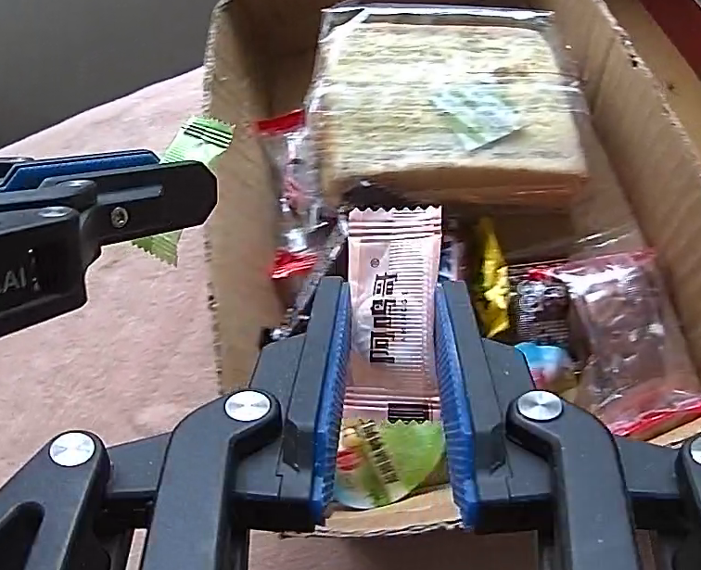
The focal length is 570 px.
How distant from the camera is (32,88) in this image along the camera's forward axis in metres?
0.795

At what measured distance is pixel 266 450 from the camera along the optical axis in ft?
0.268

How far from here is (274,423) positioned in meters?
0.084

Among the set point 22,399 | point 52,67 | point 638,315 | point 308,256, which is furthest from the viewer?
point 52,67

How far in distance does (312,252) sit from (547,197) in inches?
3.90

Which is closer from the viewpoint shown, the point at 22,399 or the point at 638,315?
the point at 638,315

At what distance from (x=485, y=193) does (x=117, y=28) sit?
739mm

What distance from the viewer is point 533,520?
74mm

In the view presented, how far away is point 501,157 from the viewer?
0.207m

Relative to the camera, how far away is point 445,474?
206 millimetres

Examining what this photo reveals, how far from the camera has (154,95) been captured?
0.331m

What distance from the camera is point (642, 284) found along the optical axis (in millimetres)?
182

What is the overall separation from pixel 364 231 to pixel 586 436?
73mm

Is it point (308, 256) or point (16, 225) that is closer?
point (16, 225)

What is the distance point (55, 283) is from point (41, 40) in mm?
830

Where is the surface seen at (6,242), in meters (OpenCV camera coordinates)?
(-0.056, -0.004, 0.082)

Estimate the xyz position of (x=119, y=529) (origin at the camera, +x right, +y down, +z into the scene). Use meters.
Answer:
(-0.034, 0.038, 0.074)

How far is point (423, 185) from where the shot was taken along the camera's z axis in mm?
209

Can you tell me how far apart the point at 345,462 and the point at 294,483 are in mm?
131

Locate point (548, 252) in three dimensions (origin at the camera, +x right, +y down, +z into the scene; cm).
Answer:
(8.2, -1.2, 22.9)

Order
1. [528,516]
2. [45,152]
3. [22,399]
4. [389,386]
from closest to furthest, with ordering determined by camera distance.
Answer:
[528,516] < [389,386] < [22,399] < [45,152]

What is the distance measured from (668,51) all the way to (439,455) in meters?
0.550

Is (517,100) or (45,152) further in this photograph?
(45,152)
